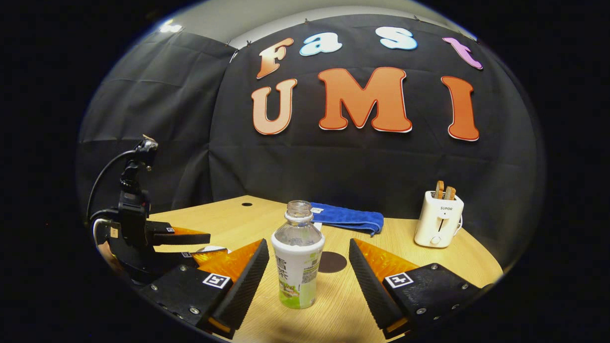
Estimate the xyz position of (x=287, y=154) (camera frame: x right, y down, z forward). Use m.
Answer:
(-0.078, -0.083, 0.691)

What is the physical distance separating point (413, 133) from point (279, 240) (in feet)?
1.768

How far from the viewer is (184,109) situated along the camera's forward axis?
2.376 ft

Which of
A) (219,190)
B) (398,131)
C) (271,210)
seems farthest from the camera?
(219,190)

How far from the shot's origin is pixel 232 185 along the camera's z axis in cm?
87.1

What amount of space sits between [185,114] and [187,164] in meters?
0.369

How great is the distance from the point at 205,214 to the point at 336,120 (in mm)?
680

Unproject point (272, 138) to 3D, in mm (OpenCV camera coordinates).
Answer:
(-154, -173, 720)

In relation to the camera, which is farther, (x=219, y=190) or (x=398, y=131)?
(x=219, y=190)

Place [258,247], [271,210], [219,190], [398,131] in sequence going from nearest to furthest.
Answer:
[258,247] → [398,131] → [271,210] → [219,190]

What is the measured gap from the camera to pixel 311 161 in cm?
64.0

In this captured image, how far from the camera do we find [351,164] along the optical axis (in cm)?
56.3

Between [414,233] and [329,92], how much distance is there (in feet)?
2.169

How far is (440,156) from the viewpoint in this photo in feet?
1.300

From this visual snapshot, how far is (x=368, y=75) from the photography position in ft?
1.562

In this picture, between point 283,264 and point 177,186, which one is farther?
point 177,186

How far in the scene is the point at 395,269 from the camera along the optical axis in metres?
0.077

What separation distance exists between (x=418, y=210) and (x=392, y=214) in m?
0.106

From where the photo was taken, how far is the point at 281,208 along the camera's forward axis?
677 mm

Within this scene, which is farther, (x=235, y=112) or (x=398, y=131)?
(x=235, y=112)

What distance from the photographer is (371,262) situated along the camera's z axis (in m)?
0.093

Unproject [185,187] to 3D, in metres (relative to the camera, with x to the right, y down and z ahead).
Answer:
(-0.750, 0.113, 0.786)

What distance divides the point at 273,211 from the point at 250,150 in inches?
15.03
